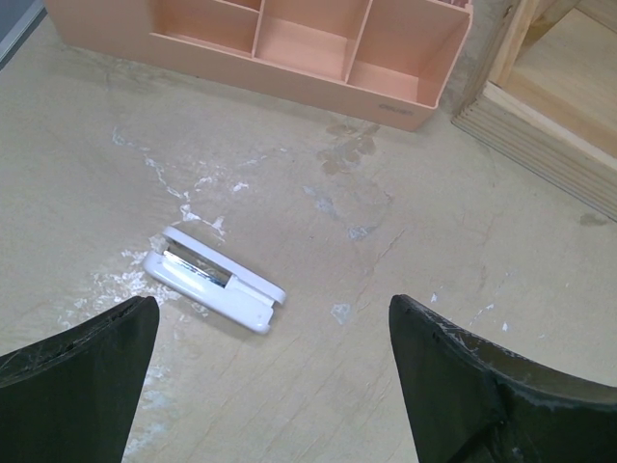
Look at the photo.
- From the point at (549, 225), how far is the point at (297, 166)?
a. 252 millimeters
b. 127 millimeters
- a.
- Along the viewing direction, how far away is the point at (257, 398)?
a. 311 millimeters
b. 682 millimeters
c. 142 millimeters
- a.
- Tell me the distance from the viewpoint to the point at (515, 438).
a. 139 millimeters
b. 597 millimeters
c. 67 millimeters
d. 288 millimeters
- c.
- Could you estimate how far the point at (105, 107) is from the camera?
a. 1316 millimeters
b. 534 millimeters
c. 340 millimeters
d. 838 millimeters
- c.
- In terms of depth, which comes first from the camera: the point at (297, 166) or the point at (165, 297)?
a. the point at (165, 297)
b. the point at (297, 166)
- a.
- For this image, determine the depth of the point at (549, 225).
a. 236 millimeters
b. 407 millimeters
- b.
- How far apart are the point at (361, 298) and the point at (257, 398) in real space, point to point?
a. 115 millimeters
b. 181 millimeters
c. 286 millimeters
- a.
